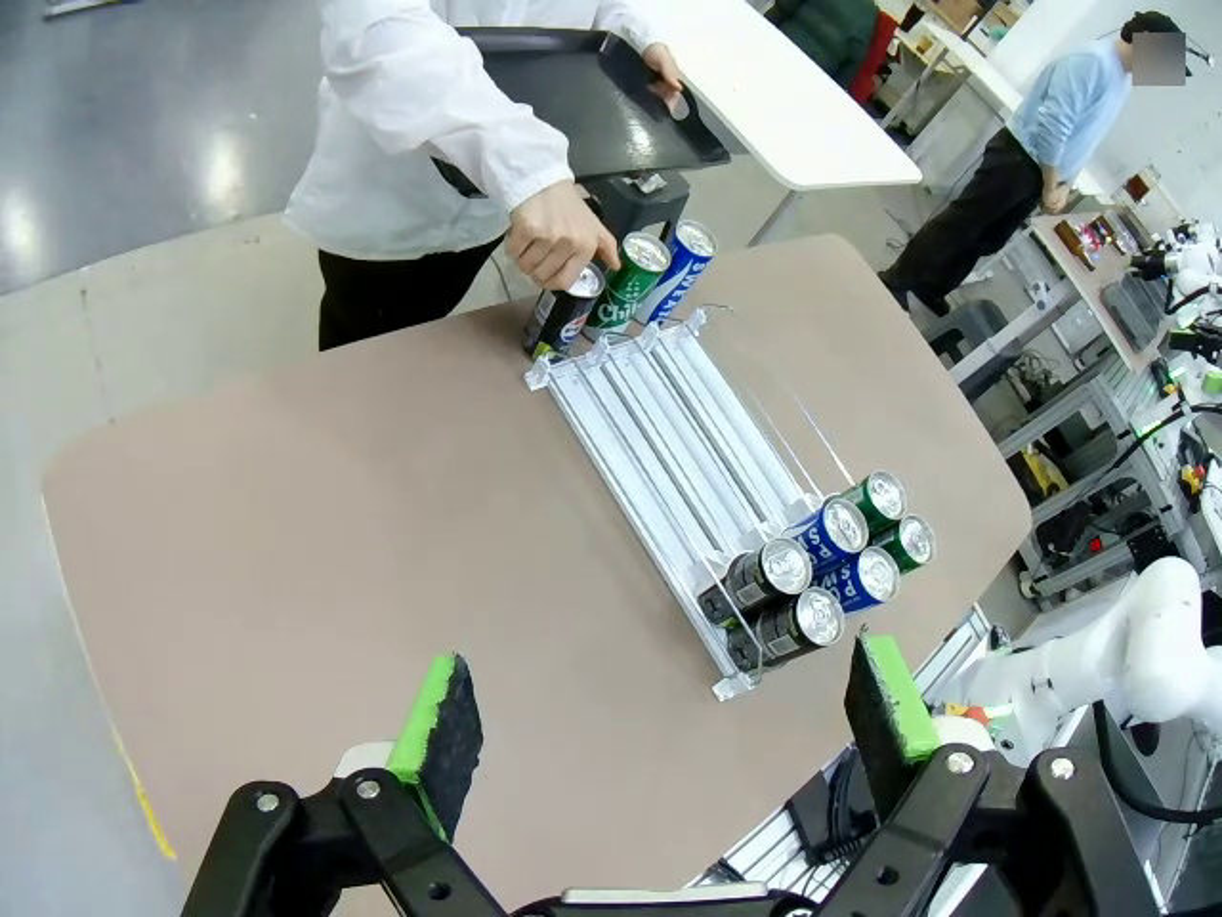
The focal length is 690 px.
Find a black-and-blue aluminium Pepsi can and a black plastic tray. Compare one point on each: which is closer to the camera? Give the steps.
Black-and-blue aluminium Pepsi can: pixel (833, 533), depth ≈ 59.0 cm
Black plastic tray: pixel (583, 81), depth ≈ 79.1 cm
Compare the depths: 59.0 < 79.1
Closer: black-and-blue aluminium Pepsi can
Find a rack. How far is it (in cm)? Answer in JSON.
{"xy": [707, 478], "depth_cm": 73.4}
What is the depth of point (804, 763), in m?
0.637
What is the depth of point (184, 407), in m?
0.542
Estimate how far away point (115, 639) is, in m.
0.438
